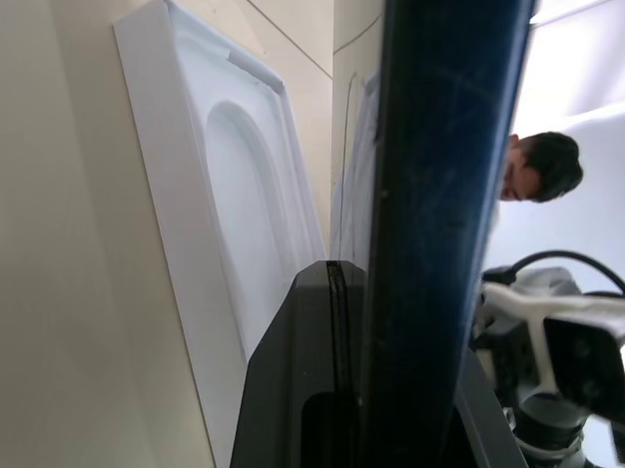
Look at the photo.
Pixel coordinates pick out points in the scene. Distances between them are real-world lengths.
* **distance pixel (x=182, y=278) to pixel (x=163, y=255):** 0.5 in
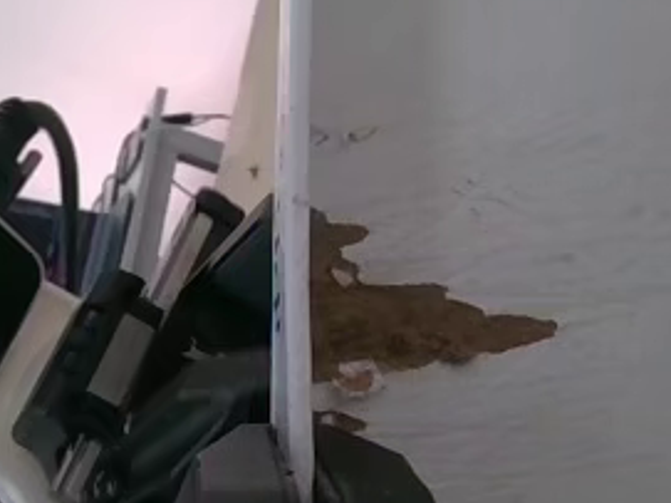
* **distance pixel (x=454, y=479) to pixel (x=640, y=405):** 1.0 in
